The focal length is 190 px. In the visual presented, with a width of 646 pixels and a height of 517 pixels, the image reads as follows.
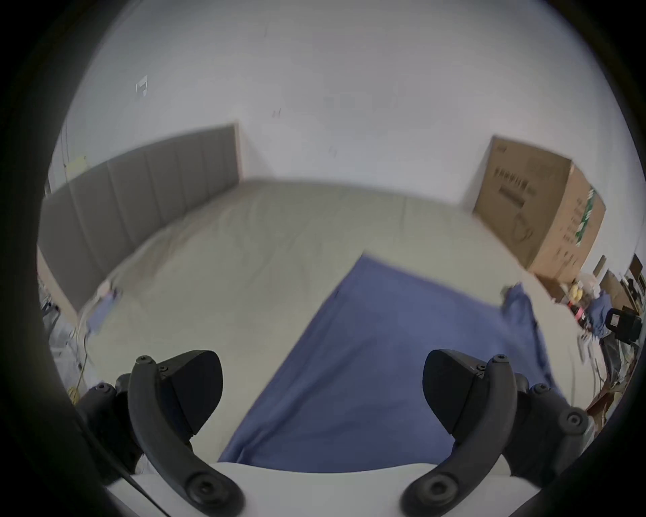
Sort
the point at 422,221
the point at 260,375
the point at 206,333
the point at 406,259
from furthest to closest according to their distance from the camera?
the point at 422,221 → the point at 406,259 → the point at 206,333 → the point at 260,375

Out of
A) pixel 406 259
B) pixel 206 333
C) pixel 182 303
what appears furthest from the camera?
pixel 406 259

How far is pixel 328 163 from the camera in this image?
1.000 m

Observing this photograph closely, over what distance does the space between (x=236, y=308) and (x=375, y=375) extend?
284 millimetres

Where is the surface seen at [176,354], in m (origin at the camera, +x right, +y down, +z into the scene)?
(-0.268, 0.173, 0.250)

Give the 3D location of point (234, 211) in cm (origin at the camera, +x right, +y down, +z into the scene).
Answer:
(-36.2, -19.3, 70.6)

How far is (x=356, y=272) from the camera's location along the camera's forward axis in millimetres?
443

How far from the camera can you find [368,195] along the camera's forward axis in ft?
2.946

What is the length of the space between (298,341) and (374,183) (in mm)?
980

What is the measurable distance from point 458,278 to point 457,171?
803 millimetres

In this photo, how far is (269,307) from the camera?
0.356 m

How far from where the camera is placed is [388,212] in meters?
0.735

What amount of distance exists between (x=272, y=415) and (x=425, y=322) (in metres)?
0.317

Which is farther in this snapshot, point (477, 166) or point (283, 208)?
point (477, 166)

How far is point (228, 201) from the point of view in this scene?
0.802 meters

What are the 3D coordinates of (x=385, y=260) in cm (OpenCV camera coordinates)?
(16.3, 0.2, 48.7)

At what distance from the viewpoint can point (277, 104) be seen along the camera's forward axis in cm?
82.4

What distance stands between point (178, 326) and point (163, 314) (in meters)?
0.063

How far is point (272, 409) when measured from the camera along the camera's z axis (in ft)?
0.685

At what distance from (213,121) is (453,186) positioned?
1561mm

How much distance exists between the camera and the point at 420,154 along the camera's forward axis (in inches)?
33.74

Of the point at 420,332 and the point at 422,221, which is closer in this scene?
the point at 420,332

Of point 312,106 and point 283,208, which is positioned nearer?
point 283,208
